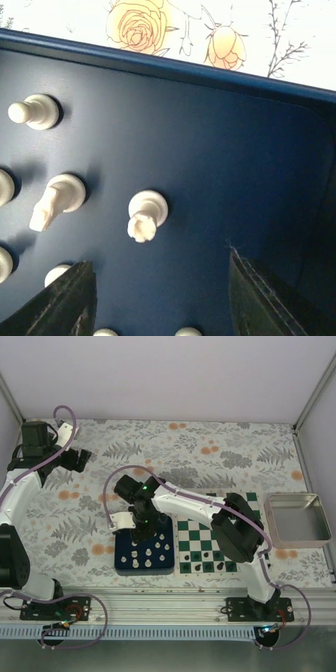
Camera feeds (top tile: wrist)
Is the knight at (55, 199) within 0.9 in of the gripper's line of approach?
No.
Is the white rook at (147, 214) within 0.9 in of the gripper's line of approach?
Yes.
